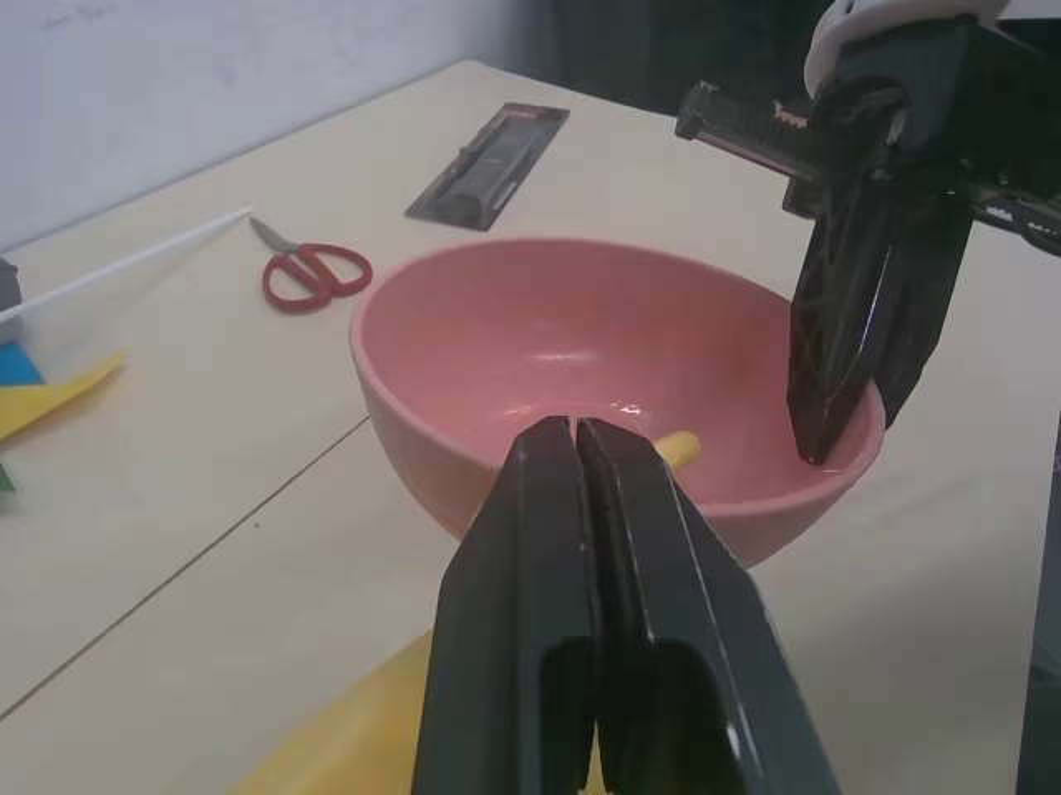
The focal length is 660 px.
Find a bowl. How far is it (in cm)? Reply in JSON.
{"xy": [581, 340], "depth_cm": 22.2}
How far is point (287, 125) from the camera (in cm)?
69.2
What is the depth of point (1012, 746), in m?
0.276
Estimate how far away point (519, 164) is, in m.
0.640
